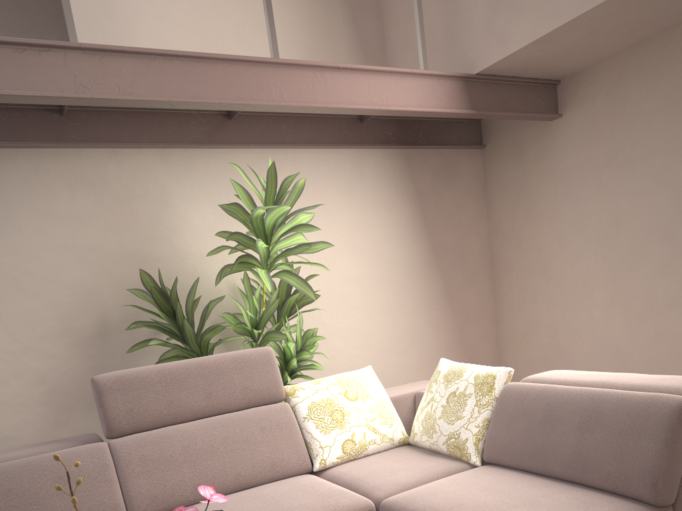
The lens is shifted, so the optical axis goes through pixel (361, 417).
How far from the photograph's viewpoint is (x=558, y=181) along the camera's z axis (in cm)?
386

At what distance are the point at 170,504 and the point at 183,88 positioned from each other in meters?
1.79

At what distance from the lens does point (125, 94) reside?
2.51m

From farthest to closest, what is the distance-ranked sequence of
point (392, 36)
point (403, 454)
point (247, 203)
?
point (392, 36) > point (247, 203) > point (403, 454)

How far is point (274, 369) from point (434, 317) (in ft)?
6.18

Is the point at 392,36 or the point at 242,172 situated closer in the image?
the point at 242,172

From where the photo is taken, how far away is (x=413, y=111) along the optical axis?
319 centimetres

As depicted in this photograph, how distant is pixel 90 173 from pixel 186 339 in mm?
1025

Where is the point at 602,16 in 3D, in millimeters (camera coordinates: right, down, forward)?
(1119, -1861, 2804)

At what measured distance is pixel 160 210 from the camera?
10.8 feet

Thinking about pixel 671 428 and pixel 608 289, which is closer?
pixel 671 428

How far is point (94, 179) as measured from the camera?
3114 mm

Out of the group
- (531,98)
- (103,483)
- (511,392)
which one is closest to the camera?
(103,483)

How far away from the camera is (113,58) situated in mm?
2472

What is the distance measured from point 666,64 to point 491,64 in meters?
0.90

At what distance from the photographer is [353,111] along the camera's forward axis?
305 cm

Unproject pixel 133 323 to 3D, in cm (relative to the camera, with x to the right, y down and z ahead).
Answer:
(-114, -46, 301)

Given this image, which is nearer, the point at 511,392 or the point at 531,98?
the point at 511,392

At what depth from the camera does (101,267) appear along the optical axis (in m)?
3.18

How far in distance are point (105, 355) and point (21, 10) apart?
3062 millimetres

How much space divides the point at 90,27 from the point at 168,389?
2.08m

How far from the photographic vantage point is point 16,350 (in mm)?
3023

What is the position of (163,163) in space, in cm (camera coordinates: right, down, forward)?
(-107, -138, 328)
